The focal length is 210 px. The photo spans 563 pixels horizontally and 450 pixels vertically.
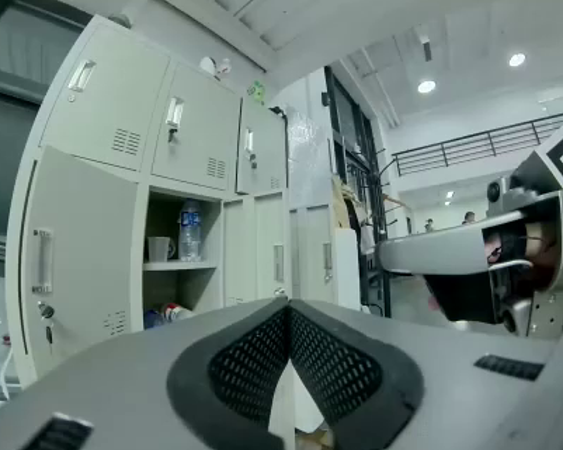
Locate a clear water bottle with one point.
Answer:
[190,230]

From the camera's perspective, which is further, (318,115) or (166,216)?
(318,115)

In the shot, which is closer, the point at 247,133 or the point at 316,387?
the point at 316,387

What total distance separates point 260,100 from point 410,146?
5.914 metres

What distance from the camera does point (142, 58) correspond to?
470 mm

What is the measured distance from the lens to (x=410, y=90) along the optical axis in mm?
4195

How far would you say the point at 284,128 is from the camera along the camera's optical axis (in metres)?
0.988

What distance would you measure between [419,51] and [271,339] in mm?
5568

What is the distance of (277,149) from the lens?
929 mm

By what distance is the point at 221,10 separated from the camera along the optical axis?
1.086 metres

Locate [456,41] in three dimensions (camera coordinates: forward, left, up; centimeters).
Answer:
(246.8, -356.8, 359.8)

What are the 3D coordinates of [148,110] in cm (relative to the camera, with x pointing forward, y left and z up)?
(50.5, 39.5, 32.0)

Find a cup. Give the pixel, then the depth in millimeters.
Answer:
(160,250), 608 millimeters

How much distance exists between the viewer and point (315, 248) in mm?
807

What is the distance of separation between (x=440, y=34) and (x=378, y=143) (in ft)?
10.126

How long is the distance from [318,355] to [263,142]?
87.9 centimetres

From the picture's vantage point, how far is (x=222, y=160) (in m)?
0.706

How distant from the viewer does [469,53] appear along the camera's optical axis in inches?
103.09

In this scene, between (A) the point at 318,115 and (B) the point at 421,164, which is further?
(B) the point at 421,164
